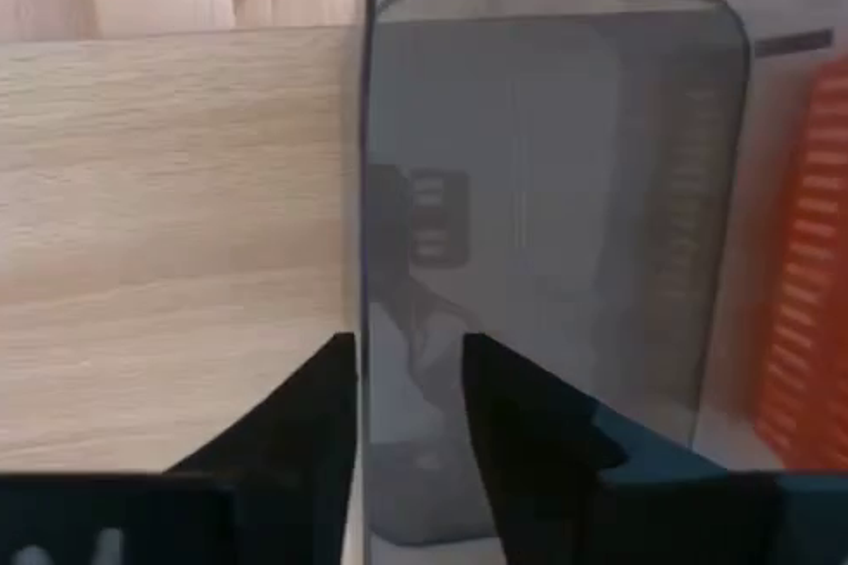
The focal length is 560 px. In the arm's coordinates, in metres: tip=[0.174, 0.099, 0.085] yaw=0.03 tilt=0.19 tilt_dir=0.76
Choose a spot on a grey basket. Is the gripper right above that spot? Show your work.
Grey basket: at (550, 239)
Where the gripper would land: (370, 274)
Error right in the picture ≈ 0.057 m
Error up in the picture ≈ 0.009 m
Picture right, in the arm's axes = (cos(yaw), sin(yaw)) = (cos(0.03), sin(0.03)) = (1.000, 0.030)
Picture up, in the arm's axes = (-sin(yaw), cos(yaw)) = (-0.030, 1.000)
Move = error right × picture right + error up × picture up = 0.057 × (1.000, 0.030) + 0.009 × (-0.030, 1.000) = (0.057, 0.011) m
New position = tip + move = (0.174, 0.099) + (0.057, 0.011) = (0.231, 0.110) m
Distance to move = √(0.057² + 0.011²) = 0.058 m
Lined up (within 0.02 m)? 0.058 ≥ 0.02, so no
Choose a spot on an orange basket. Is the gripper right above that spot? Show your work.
Orange basket: at (835, 254)
Where the gripper would land: (370, 274)
Error right in the picture ≈ 0.145 m
Error up in the picture ≈ 0.005 m
Picture right, in the arm's axes = (cos(yaw), sin(yaw)) = (cos(0.03), sin(0.03)) = (1.000, 0.030)
Picture up, in the arm's axes = (-sin(yaw), cos(yaw)) = (-0.030, 1.000)
Move = error right × picture right + error up × picture up = 0.145 × (1.000, 0.030) + 0.005 × (-0.030, 1.000) = (0.145, 0.009) m
New position = tip + move = (0.174, 0.099) + (0.145, 0.009) = (0.319, 0.108) m
Distance to move = √(0.145² + 0.009²) = 0.145 m
Lined up (within 0.02 m)? 0.145 ≥ 0.02, so no
